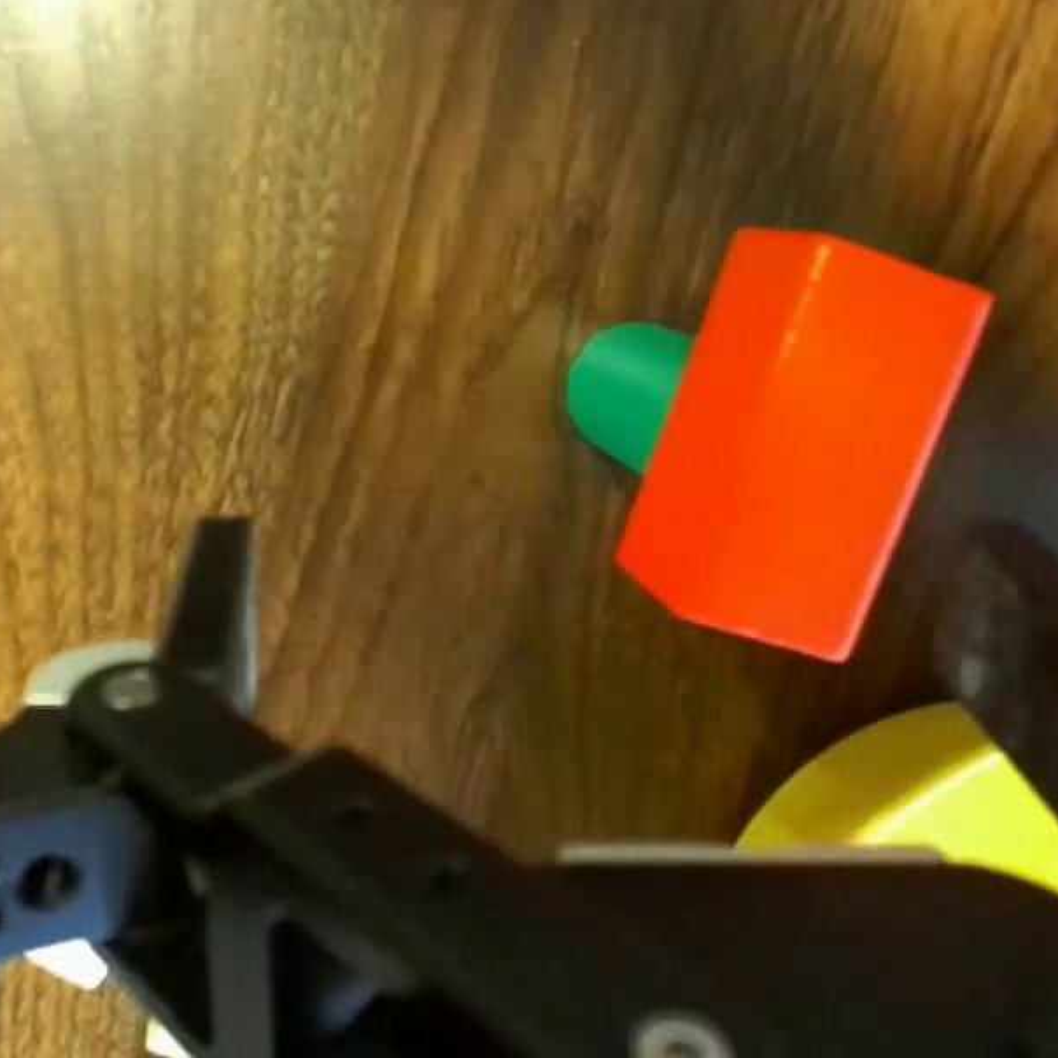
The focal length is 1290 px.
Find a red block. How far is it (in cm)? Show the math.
Location: (839, 333)
Opposite edges: (727, 631), (869, 250)
Size in pixels = √((869 − 727)² + (631 − 250)²) = 407 px
Physical size ≈ 6.0 cm
Depth = focal length × physical size / size in pixels = 1290 × 6.0 / 407 = 19.0 cm
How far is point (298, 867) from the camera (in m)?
0.09
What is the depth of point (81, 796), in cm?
11.1
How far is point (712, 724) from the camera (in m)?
0.30
